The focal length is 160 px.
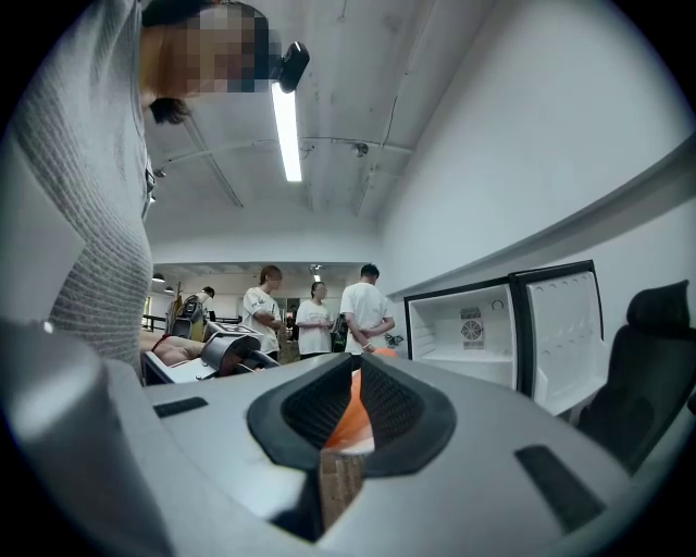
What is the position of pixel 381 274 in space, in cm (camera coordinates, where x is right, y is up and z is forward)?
(54.9, 0.1, 294.9)

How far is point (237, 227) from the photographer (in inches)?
107.07

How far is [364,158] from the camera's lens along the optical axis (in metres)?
1.978

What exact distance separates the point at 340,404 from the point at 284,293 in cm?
464.4

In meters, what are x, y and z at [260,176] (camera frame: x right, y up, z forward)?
(-1.453, 1.574, 2.213)

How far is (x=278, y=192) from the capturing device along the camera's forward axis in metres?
2.636

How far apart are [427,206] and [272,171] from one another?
7.476ft

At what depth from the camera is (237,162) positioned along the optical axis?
1855 mm

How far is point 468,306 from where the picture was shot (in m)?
0.626

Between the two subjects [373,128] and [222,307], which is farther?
[222,307]

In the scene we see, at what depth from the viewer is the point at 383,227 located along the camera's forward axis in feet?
9.379

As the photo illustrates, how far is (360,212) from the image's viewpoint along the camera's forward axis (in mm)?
3040

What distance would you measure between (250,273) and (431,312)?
16.024 feet

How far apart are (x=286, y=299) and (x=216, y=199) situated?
294.8cm

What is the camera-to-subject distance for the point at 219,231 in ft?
8.696

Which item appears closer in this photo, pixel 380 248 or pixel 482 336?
pixel 482 336

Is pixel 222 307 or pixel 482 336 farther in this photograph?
pixel 222 307
